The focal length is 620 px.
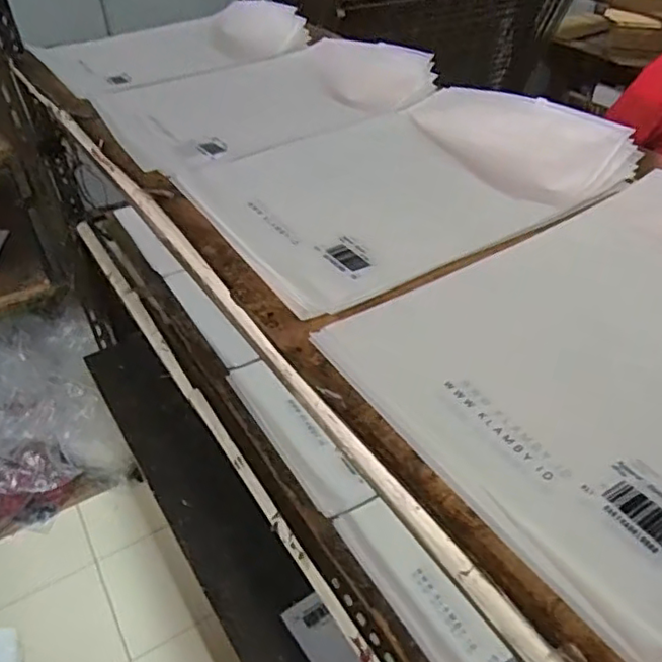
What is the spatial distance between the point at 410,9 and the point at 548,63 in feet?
2.629

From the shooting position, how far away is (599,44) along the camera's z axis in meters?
2.243

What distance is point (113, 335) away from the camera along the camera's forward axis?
1.558m

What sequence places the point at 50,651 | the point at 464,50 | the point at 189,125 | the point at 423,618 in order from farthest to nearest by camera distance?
1. the point at 464,50
2. the point at 50,651
3. the point at 189,125
4. the point at 423,618

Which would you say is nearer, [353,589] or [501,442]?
[501,442]

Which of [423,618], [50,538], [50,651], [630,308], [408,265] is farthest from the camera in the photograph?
[50,538]

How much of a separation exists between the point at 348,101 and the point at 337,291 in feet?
1.320

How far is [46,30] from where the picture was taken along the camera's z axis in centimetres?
154.3

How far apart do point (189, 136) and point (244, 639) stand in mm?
786

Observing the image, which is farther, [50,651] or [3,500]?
[3,500]

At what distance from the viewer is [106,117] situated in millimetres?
825

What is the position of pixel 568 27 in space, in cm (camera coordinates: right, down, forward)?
(84.0, -107.3, 219.5)

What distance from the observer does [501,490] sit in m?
0.380

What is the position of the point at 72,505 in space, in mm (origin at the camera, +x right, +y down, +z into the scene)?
(-715, 483, 1713)

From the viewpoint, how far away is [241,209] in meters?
0.639

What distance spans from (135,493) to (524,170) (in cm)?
142.1

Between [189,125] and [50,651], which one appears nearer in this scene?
[189,125]

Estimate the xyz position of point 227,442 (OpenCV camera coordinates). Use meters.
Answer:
(-0.141, 0.152, 0.845)

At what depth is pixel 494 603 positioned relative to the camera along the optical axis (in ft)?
1.087

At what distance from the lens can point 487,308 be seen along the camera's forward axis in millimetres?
508

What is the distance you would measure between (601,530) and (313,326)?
0.255m

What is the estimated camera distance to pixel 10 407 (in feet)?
5.576

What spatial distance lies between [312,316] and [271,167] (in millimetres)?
274
